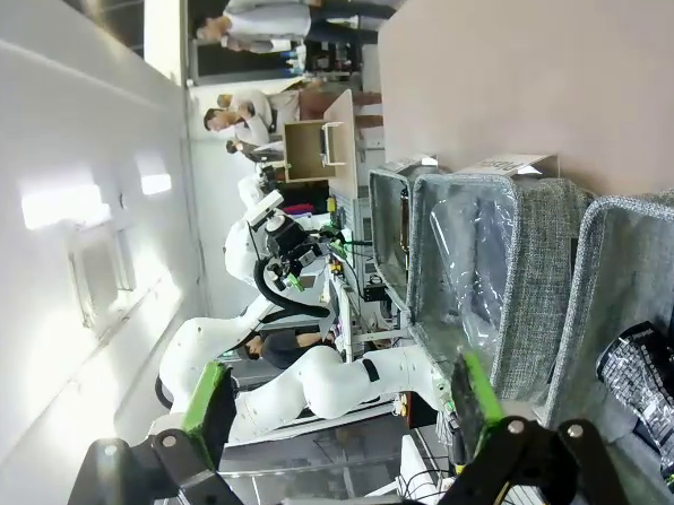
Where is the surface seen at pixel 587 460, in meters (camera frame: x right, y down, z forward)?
(0.059, 0.049, 0.075)

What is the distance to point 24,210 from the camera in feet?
6.344

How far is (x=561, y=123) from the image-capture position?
13.56 inches

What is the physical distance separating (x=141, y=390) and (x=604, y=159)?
3603mm

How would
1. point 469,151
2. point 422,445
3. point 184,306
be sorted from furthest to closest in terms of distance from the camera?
point 184,306 > point 422,445 > point 469,151

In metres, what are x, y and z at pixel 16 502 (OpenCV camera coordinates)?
(-1.598, 1.247, 1.295)

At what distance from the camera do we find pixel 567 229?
29.7cm

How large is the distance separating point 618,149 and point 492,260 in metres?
0.256

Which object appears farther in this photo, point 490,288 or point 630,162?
point 490,288

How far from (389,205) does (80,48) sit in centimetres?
321.3

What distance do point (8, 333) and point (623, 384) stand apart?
7.966ft

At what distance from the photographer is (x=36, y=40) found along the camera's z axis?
198.6cm

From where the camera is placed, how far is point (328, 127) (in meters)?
2.511

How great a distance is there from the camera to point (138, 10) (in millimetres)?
4493

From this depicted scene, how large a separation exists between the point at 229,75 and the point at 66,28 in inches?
126.54

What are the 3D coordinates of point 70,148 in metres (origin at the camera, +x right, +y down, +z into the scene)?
(-1.952, -0.771, 2.502)

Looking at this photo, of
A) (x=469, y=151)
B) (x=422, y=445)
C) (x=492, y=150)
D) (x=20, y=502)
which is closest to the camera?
(x=492, y=150)

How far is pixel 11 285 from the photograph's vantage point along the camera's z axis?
1.740 metres

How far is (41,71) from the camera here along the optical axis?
2086mm

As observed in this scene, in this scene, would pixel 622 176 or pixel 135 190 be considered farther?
pixel 135 190

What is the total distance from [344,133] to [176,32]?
153.54 inches

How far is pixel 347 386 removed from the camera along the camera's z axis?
0.854 meters

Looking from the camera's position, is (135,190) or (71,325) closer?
(71,325)
